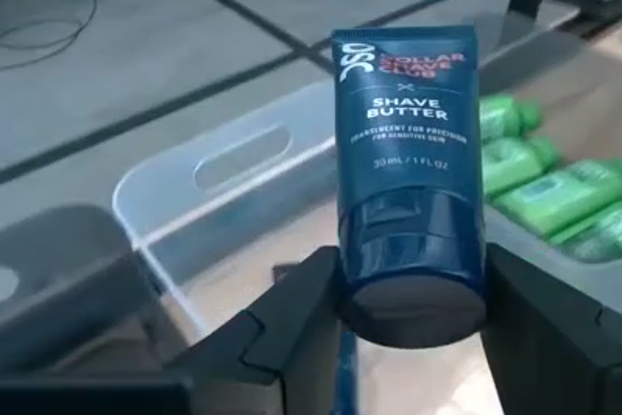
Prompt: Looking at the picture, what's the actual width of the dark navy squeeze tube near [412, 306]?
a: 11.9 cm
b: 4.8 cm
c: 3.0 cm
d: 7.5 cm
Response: c

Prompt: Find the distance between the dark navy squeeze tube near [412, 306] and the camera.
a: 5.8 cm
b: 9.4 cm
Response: b

